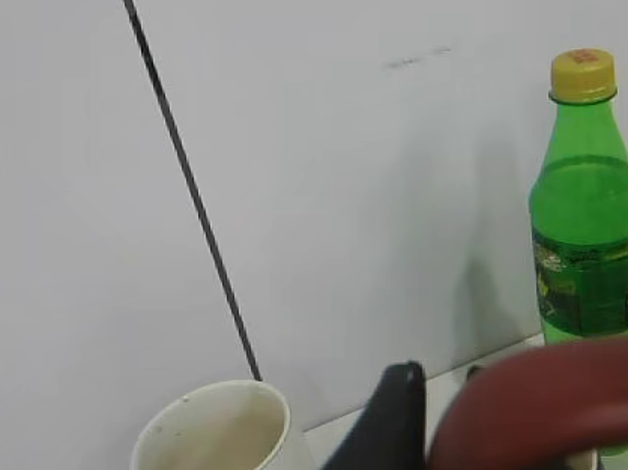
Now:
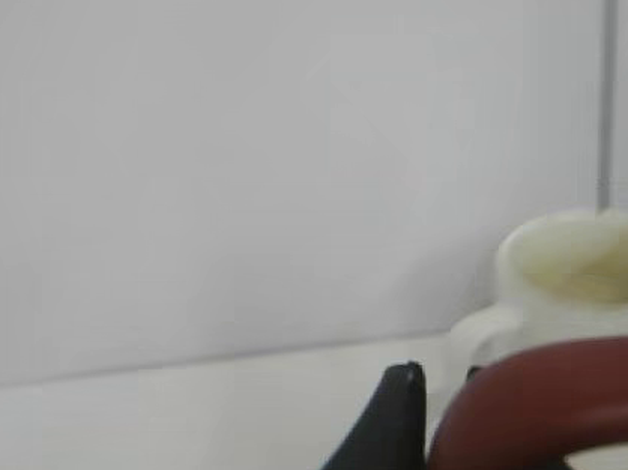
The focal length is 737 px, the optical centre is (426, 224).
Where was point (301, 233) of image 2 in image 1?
out of view
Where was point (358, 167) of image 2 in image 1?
[11, 364]
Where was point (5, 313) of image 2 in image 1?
out of view
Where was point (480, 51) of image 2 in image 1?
[101, 243]
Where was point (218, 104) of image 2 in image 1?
out of view
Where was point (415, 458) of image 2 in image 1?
on the gripper
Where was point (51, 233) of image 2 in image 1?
out of view
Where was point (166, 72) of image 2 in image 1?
out of view
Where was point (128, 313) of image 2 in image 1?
out of view
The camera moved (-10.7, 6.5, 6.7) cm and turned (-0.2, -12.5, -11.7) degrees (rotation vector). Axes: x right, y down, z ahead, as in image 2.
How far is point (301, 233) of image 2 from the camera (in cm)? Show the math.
In image 1: out of view, so can't triangulate
Depth ≈ 38.4 cm
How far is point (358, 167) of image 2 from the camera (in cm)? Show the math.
In image 1: (11, 364)
Lens distortion: small
With the camera's turn undone = (11, 364) rotated by (0.2, 12.5, 11.7) degrees = (185, 285)
Parallax in x = 185 − 358 = -173 px
Pixels from centre = 185 − 426 = -241 px
Depth = (focal length × move right − pixels from centre × move ahead) ÷ parallax = (737 × (-10.7) − (-241) × 6.7) ÷ (-173) = (-7885.9 − (-1614.7)) ÷ (-173) = -6271.2 ÷ (-173) = 36.2 cm
